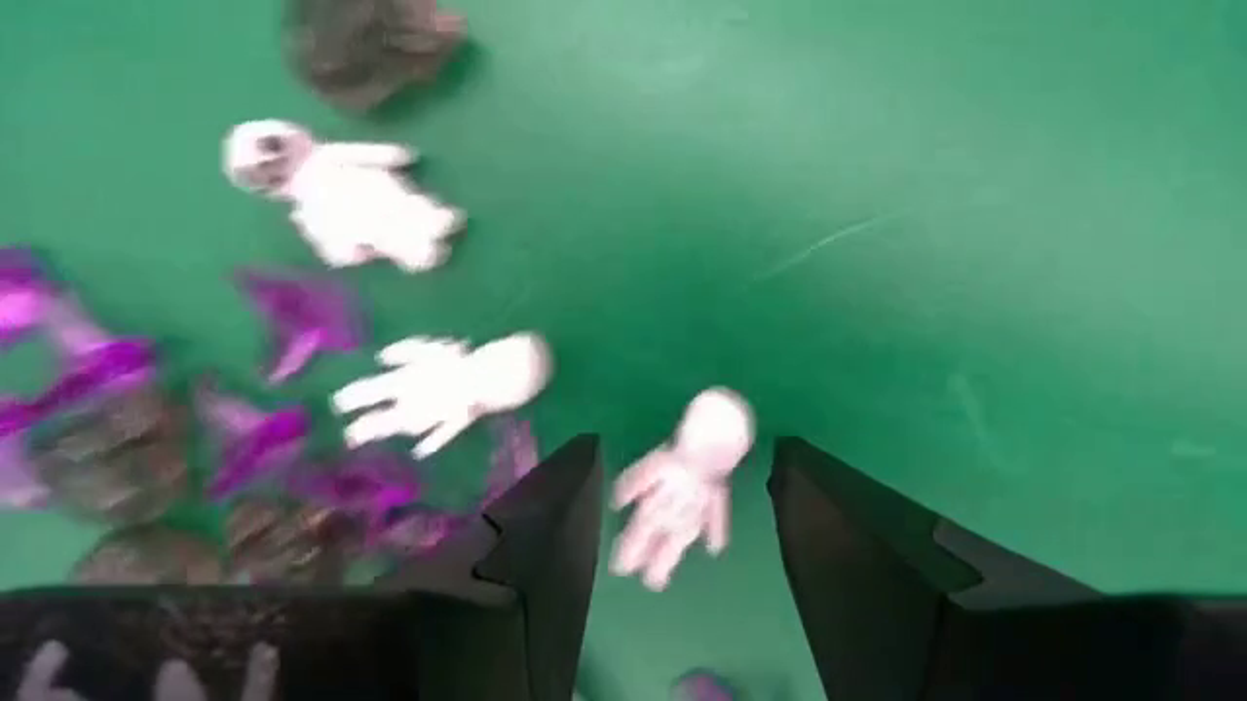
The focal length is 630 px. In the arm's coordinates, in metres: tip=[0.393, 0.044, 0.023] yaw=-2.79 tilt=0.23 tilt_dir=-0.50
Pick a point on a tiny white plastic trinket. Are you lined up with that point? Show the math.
Tiny white plastic trinket: at (675, 483)
Going straight down, the gripper lands at: (684, 457)
Offset right in the image: about -0.002 m
Offset up in the image: about -0.005 m
Image right, in the arm's axes = (cos(yaw), sin(yaw)) = (cos(-2.79), sin(-2.79)) = (-0.939, -0.344)
Image up, in the arm's axes = (-sin(yaw), cos(yaw)) = (0.344, -0.939)
Move = offset right * image right + offset up * image up = -0.002 * (-0.939, -0.344) + (-0.005) * (0.344, -0.939) = (0.000, 0.005) m
Goal = tip + move = (0.393, 0.044) + (0.000, 0.005) = (0.393, 0.049) m
Length of the move = sqrt(0.000^2 + 0.005^2) = 0.005 m
Lined up (within 0.02 m)? 0.005 < 0.02, so yes
